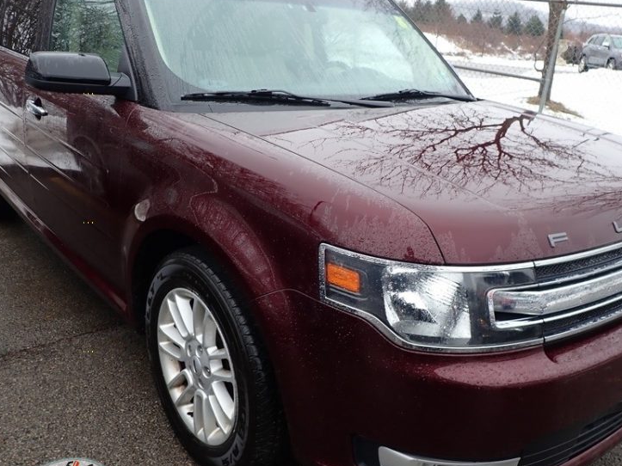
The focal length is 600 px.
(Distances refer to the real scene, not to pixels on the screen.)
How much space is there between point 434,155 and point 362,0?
1.66 metres

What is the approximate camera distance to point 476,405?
4.95 feet

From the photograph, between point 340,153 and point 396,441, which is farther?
point 340,153

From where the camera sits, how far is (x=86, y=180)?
270 cm

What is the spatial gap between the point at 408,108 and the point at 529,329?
131cm

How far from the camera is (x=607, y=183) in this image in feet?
6.22

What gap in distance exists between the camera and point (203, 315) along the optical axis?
2082 millimetres

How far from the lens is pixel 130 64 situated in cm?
242

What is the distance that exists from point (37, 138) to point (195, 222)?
167cm

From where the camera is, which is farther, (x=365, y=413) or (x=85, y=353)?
(x=85, y=353)

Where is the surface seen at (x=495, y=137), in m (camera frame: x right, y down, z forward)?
(0.69, -0.35, 2.23)

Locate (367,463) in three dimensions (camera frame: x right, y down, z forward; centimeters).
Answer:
(16, 65, 169)

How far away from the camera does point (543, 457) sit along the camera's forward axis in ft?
5.57

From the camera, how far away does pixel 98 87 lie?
2.34 meters

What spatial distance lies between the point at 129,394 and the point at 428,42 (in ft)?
7.86

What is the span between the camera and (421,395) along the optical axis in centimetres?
152

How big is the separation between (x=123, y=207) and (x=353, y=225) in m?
1.20

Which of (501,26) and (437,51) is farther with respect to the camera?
(501,26)

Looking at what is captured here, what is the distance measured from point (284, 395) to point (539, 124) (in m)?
1.63

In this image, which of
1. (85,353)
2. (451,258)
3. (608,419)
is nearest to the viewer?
(451,258)

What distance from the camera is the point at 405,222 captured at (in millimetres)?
1550

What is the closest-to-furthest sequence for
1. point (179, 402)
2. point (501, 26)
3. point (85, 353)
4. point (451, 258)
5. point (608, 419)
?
point (451, 258) < point (608, 419) < point (179, 402) < point (85, 353) < point (501, 26)

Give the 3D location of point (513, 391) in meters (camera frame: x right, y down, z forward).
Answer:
(0.51, 0.40, 1.51)
